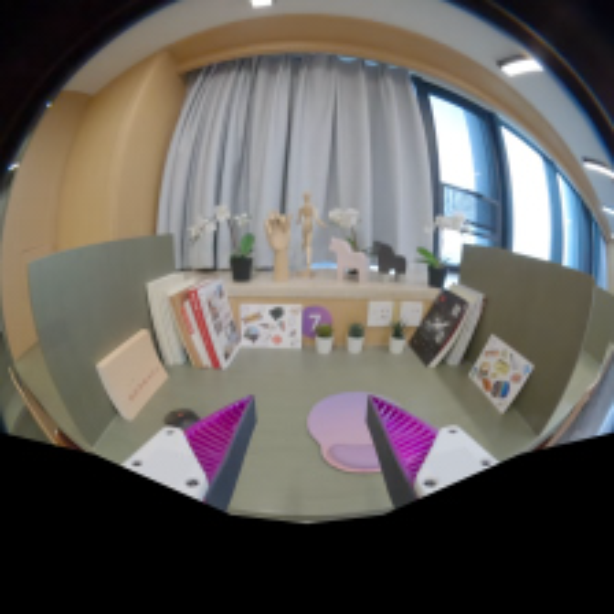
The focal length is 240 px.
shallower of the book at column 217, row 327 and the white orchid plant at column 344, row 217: The book
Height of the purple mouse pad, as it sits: 20 mm
